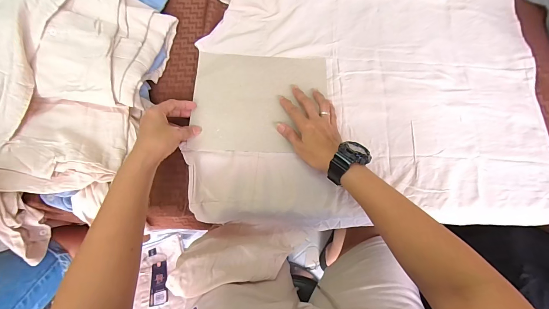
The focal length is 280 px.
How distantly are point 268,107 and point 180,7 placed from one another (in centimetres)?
31.4

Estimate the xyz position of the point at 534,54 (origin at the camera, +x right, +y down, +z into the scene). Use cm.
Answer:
(50.3, -19.3, 53.7)

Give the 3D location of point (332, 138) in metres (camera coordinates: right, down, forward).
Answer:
(0.096, -0.027, 0.457)

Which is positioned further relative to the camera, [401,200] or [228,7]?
[228,7]

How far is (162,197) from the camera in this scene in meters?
0.46

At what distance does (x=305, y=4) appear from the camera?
592 mm

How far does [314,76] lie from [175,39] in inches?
11.74

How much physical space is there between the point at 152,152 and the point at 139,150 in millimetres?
20

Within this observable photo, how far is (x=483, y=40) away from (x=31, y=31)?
840 millimetres

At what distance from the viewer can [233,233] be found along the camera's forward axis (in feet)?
1.78

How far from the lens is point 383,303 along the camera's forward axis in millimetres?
481

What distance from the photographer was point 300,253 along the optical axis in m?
1.03

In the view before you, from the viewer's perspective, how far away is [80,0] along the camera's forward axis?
1.564ft

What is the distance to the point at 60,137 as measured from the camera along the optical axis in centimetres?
44.0

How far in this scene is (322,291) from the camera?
1.753 ft

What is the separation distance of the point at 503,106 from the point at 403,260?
0.39 metres

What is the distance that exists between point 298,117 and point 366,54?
221 millimetres

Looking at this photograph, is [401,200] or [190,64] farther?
[190,64]

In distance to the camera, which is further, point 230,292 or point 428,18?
point 428,18

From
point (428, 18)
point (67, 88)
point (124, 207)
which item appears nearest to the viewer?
point (124, 207)

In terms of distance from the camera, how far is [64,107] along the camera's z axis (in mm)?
466

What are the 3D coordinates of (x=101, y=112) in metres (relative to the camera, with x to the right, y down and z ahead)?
(-0.293, -0.072, 0.472)

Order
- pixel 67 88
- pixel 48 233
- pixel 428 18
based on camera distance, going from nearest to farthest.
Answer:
pixel 67 88, pixel 48 233, pixel 428 18
